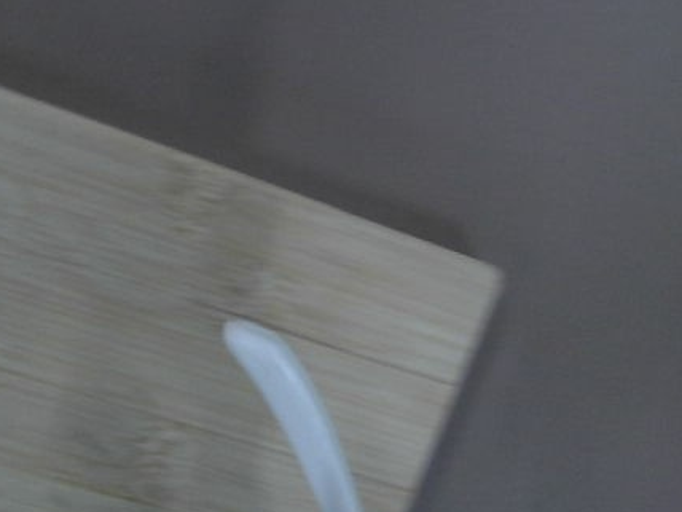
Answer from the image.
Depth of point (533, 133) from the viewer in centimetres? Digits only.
21.6
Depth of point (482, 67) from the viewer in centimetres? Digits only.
21.1
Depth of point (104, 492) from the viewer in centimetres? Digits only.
19.1
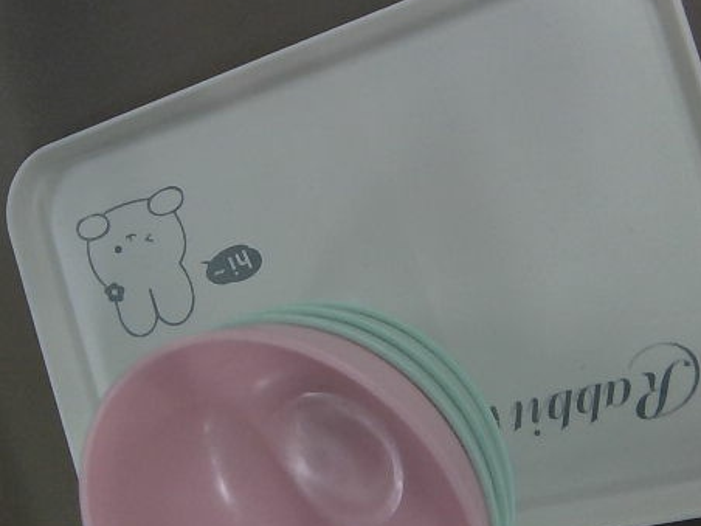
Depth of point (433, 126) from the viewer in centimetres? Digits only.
29.5
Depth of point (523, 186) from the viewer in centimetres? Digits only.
28.8
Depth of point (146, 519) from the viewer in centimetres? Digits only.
24.5
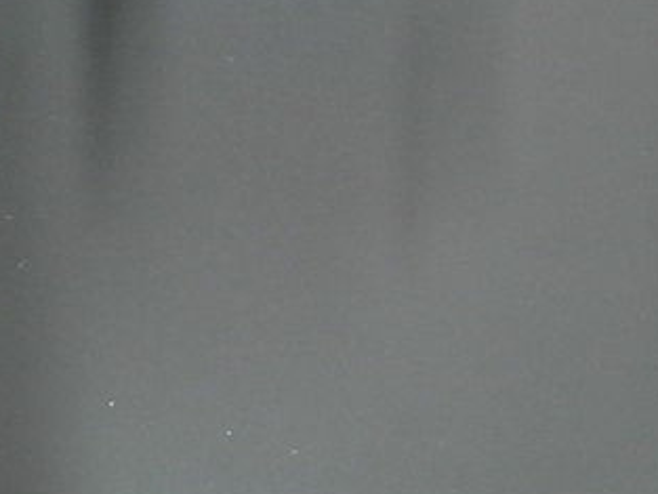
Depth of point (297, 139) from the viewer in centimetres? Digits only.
31.0
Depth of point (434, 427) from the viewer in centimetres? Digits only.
32.1
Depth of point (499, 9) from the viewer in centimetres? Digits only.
31.9
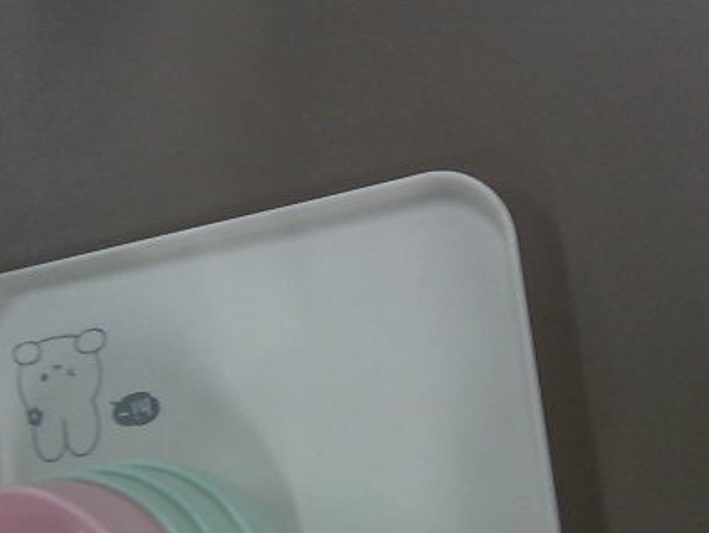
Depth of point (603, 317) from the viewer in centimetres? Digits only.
33.1
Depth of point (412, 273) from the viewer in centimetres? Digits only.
36.6
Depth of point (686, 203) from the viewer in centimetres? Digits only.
32.1
